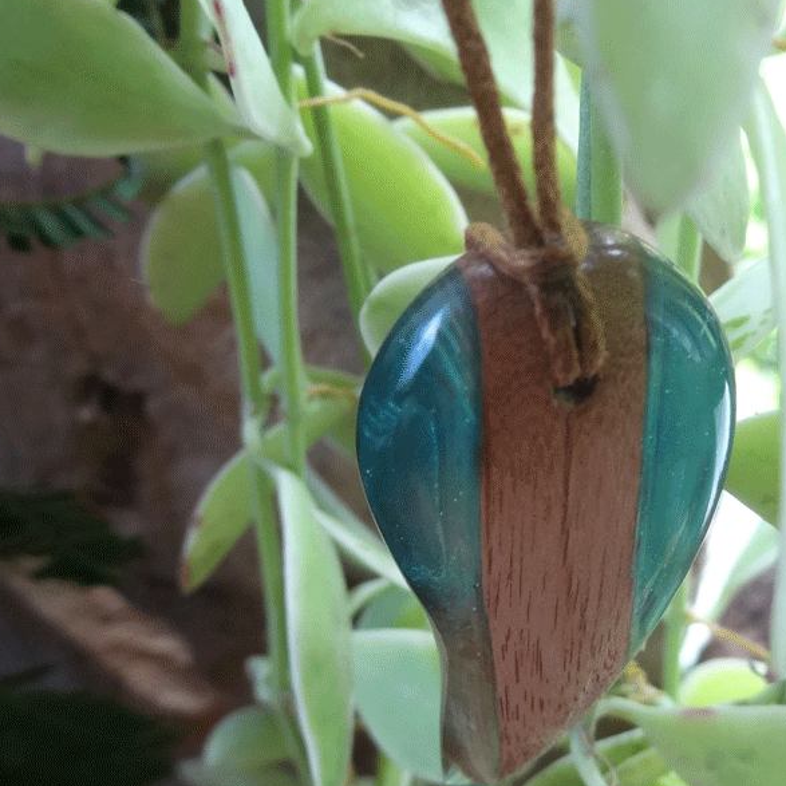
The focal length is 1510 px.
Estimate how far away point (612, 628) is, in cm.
12.1
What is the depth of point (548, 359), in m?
0.11
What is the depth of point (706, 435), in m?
0.12
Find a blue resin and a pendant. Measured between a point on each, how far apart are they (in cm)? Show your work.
Blue resin: at (679, 438), depth ~ 11.5 cm
Pendant: at (542, 485), depth ~ 11.3 cm
Offset in the image plane ~ 1.1 cm
Depth offset = 11.5 - 11.3 = 0.2 cm
Total distance = sqrt(offset in the image plane**2 + depth offset**2) = sqrt(1.1**2 + 0.2**2) = 1.1 cm
